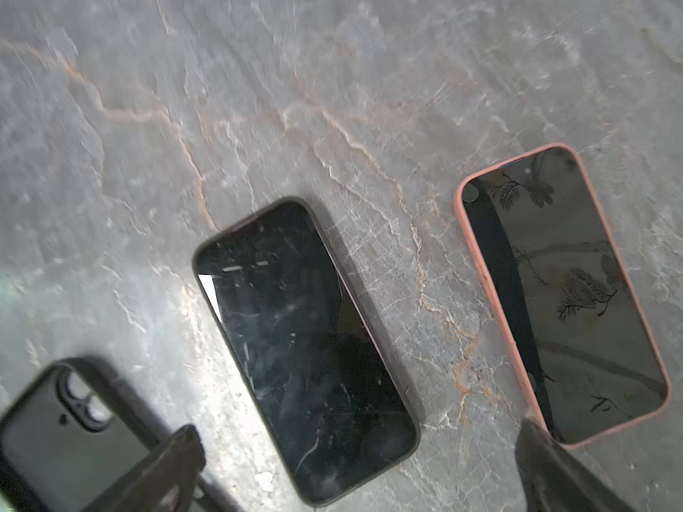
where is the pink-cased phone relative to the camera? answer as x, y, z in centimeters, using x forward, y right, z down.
[17.5, 11.4, 1.4]
